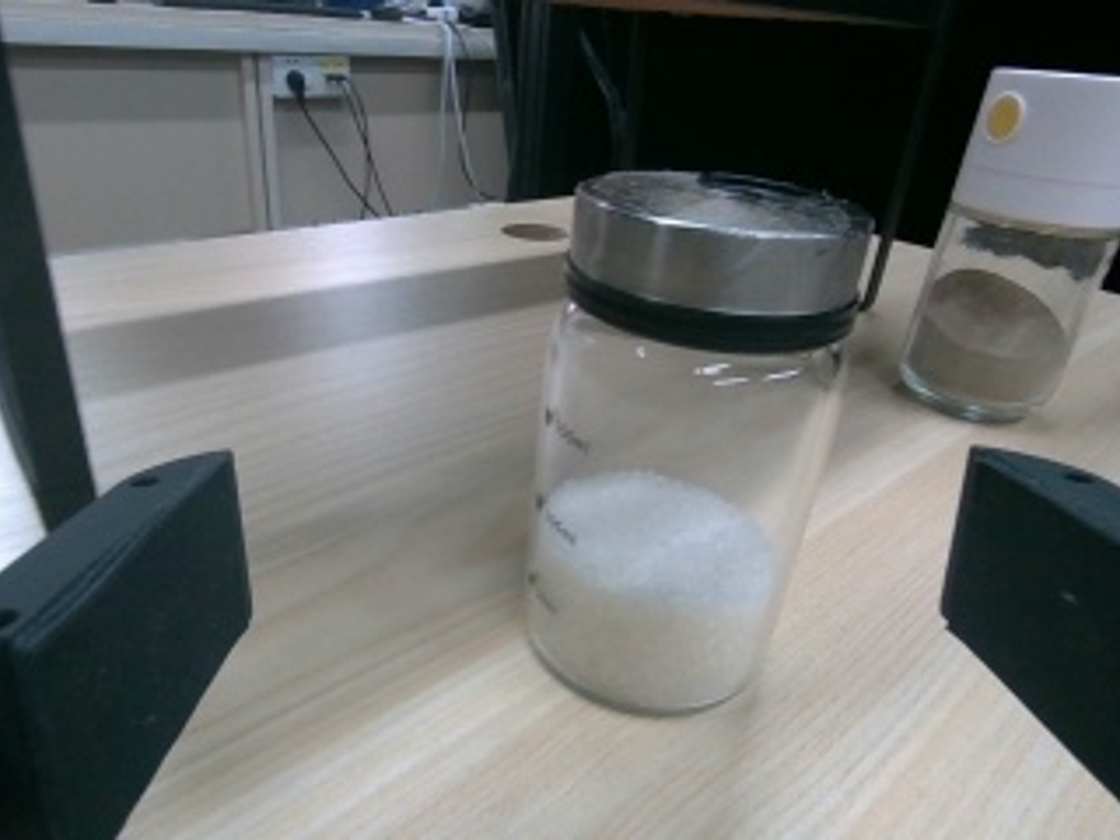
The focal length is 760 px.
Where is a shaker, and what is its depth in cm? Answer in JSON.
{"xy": [1069, 134], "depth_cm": 35.3}
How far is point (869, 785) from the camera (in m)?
0.199
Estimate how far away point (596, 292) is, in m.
0.174
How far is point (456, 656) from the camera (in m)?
0.227
